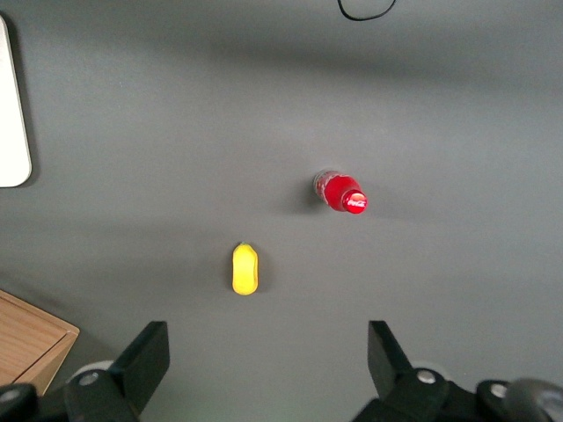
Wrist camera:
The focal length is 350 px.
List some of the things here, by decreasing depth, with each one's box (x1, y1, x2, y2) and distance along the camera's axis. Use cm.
yellow plastic object: [232, 243, 258, 295]; 57.4 cm
red soda bottle: [314, 170, 368, 214]; 45.7 cm

